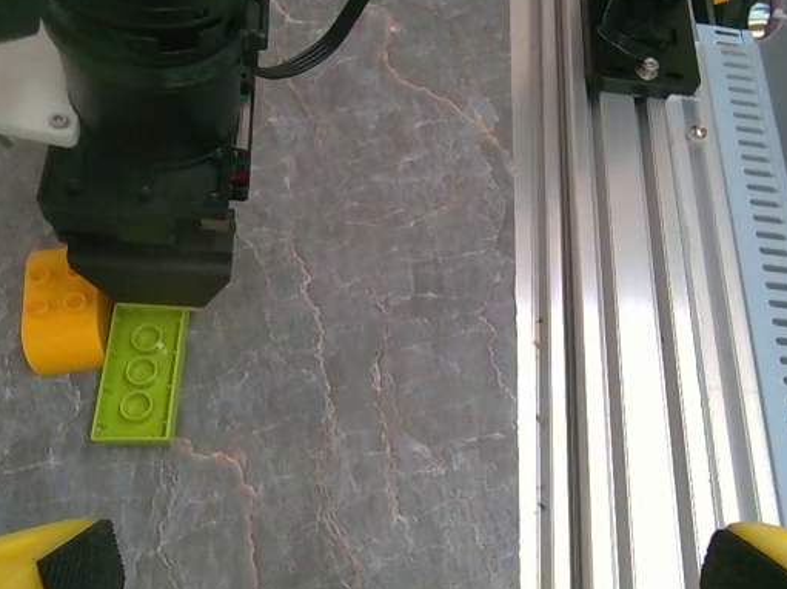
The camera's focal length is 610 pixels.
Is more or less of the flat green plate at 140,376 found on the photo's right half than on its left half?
Less.
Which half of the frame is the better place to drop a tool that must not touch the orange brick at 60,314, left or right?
Right.
